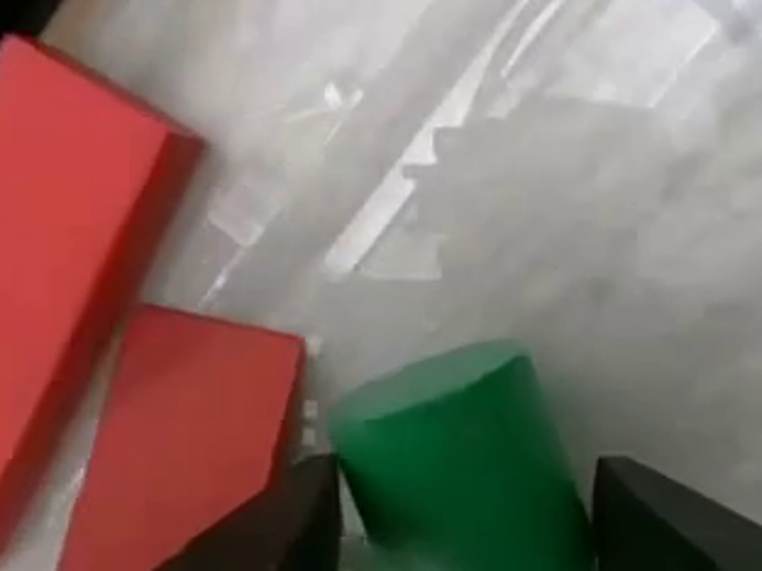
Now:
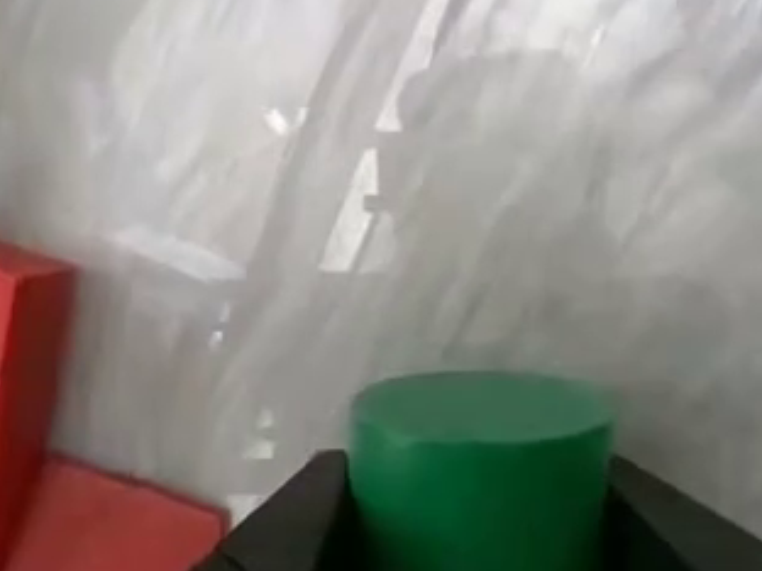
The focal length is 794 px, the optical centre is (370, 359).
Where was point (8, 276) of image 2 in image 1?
[151, 126]
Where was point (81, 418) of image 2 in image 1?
[163, 285]
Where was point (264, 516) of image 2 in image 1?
on the gripper
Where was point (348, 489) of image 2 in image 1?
on the gripper
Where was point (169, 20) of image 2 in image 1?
out of view
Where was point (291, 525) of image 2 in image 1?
on the gripper
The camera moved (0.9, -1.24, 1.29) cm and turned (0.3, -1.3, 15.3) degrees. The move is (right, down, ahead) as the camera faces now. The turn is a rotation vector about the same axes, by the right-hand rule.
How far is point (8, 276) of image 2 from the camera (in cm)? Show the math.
Same point in image 1: (151, 126)
Lens distortion: small
Without the rotation = (151, 126) rotated by (-0.3, 1.3, -15.3) degrees = (118, 195)
Parallax in x = 118 - 8 = 110 px
Pixels from centre = 118 - 370 = -252 px
Depth = (focal length * move right - pixels from centre * move ahead) / parallax = (794 * 0.9 - (-252) * 1.29) / 110 = (714.6 - (-325.08)) / 110 = 1039.68 / 110 = 9.5 cm
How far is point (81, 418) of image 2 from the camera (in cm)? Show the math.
Same point in image 1: (163, 285)
Lens distortion: small
Without the rotation = (163, 285) rotated by (-0.3, 1.3, -15.3) degrees = (170, 344)
Parallax in x = 170 - 81 = 89 px
Pixels from centre = 170 - 370 = -200 px
Depth = (focal length * move right - pixels from centre * move ahead) / parallax = (794 * 0.9 - (-200) * 1.29) / 89 = (714.6 - (-258)) / 89 = 972.6 / 89 = 10.9 cm
